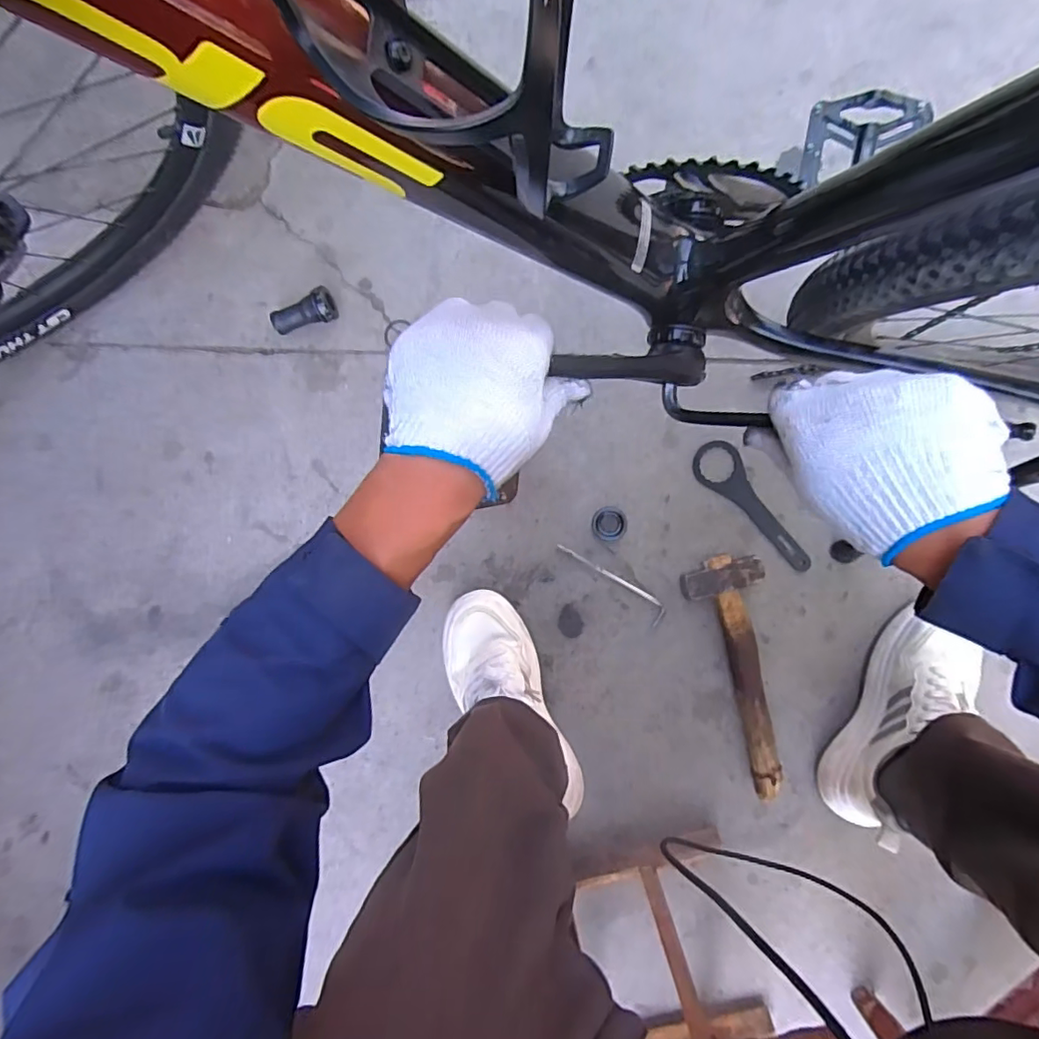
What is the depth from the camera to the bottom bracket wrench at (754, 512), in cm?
71.2
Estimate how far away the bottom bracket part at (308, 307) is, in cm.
71.3
